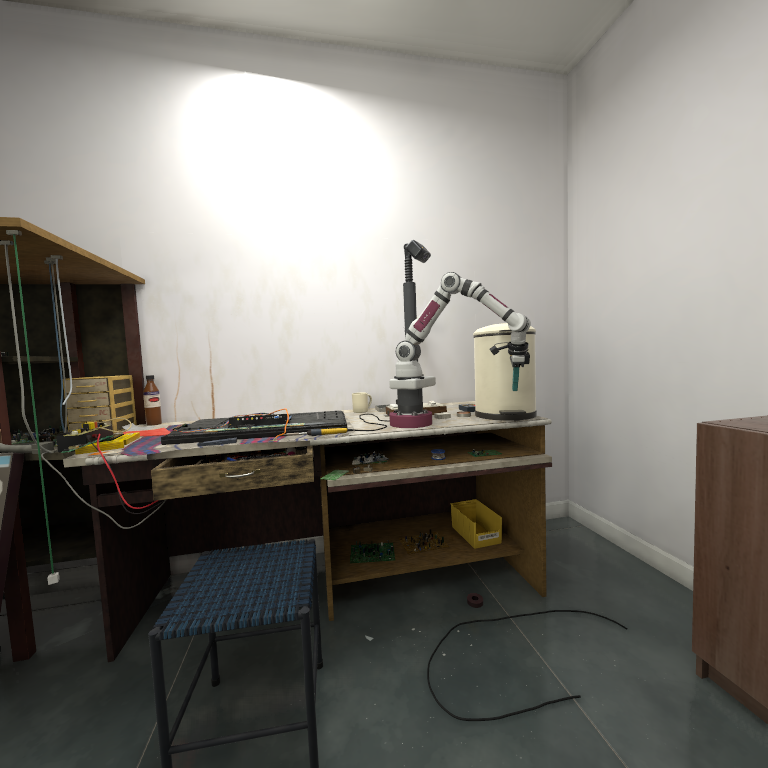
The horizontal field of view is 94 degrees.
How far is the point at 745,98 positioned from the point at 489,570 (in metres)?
2.074

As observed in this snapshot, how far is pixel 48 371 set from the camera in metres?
1.607

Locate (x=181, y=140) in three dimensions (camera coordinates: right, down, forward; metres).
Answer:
(-0.950, -1.142, 1.665)

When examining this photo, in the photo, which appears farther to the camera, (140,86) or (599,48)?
(599,48)

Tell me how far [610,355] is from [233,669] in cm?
212.3

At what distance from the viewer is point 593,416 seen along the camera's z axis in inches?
78.09

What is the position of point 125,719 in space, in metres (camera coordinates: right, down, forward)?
(-0.761, 0.988, 1.046)

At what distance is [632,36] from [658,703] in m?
2.613

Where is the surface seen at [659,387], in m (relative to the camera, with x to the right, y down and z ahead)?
(1.239, 0.016, 1.597)

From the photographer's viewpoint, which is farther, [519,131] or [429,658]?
[519,131]

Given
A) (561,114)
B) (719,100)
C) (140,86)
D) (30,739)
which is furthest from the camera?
(561,114)

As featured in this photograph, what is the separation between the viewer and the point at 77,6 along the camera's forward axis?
153.7 centimetres

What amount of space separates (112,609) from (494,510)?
165.8 centimetres

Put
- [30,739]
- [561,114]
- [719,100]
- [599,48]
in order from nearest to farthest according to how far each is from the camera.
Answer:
[30,739] < [719,100] < [599,48] < [561,114]

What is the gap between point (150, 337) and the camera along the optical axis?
5.544 feet

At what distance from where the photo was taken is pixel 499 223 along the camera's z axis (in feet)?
6.590

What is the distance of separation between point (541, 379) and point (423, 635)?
1.486 m

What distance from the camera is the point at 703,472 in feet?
3.405

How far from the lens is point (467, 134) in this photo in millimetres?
1939

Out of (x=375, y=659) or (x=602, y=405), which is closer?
(x=375, y=659)

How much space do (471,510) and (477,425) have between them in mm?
734

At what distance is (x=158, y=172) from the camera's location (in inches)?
65.14

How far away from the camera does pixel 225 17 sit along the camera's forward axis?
1.613 meters
